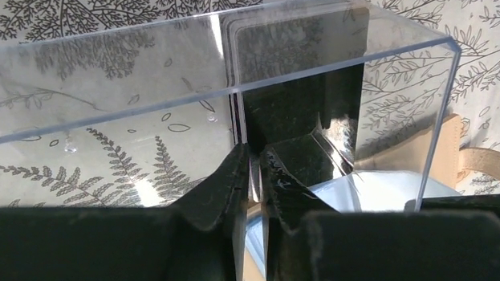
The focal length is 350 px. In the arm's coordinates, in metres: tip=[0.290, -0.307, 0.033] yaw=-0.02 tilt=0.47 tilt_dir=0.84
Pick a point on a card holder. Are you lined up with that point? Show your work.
Card holder: at (471, 152)
Where the gripper would land: (243, 132)
Error right in the picture ≈ 0.156 m
Error up in the picture ≈ -0.048 m
Picture right, in the arm's axes = (cos(yaw), sin(yaw)) = (cos(-0.02), sin(-0.02)) = (1.000, -0.020)
Picture up, in the arm's axes = (-sin(yaw), cos(yaw)) = (0.020, 1.000)
Move = error right × picture right + error up × picture up = 0.156 × (1.000, -0.020) + (-0.048) × (0.020, 1.000) = (0.155, -0.051) m
New position = tip + move = (0.290, -0.307) + (0.155, -0.051) = (0.445, -0.358) m
Length of the move = √(0.155² + (-0.051)²) = 0.163 m
Lined up (within 0.02 m)? 0.163 ≥ 0.02, so no
